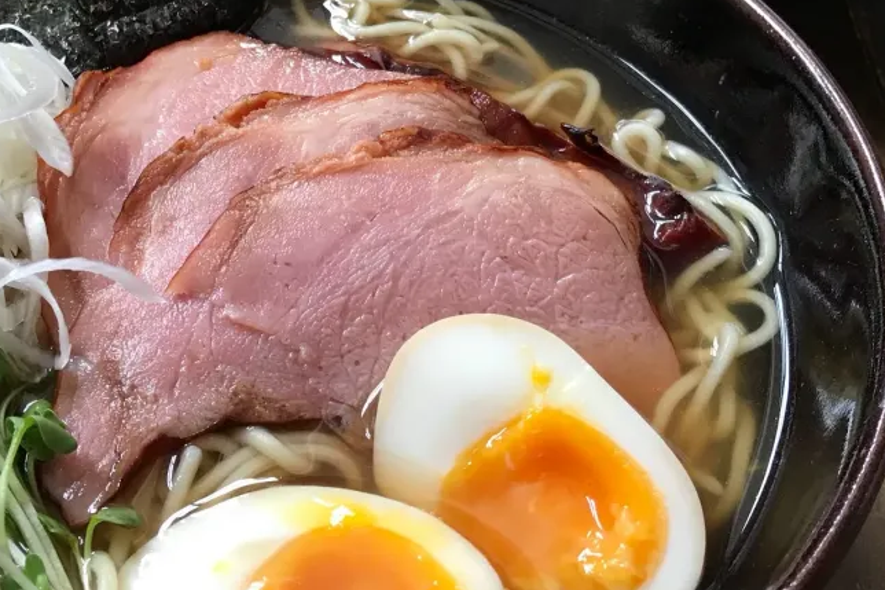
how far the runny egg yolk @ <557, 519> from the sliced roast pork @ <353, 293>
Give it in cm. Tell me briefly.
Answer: Best guess: 4.6 centimeters.
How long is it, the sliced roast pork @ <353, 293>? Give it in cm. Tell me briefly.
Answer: 9.0 centimeters end to end.
